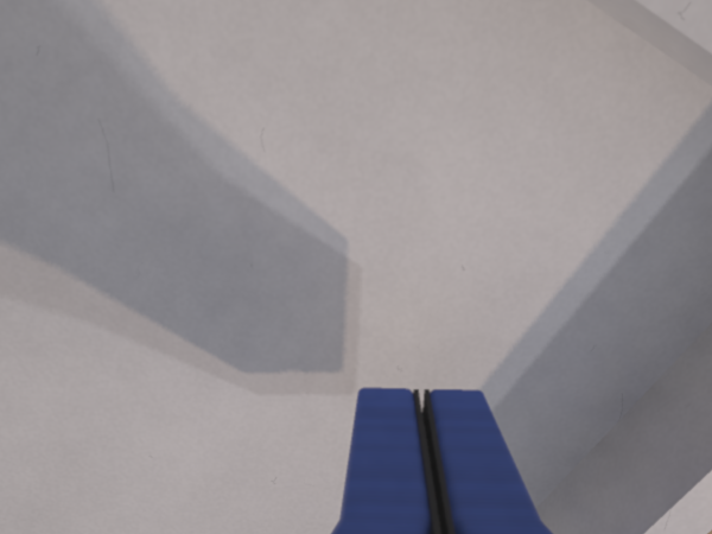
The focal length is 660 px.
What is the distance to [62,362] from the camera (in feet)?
0.328

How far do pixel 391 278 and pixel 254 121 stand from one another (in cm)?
2.9

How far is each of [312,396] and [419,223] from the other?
0.110 ft

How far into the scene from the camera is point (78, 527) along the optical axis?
0.378 ft

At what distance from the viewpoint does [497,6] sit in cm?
8.0

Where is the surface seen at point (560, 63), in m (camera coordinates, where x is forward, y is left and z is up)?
(0.083, -0.026, 0.025)

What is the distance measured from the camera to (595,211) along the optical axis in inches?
3.61

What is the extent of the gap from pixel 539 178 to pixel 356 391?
4.3 cm

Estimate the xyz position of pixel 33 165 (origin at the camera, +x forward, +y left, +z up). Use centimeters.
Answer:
(8.7, 4.3, 1.3)

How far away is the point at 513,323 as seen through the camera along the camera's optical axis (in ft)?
0.325

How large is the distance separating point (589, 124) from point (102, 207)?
0.066m

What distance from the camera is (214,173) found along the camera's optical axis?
88 millimetres

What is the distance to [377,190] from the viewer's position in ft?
0.293

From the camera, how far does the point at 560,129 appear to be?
0.087 m

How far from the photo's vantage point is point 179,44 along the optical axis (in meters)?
0.081

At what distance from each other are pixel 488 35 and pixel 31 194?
0.063 m

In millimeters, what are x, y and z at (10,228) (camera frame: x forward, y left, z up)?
(90, 48, 5)
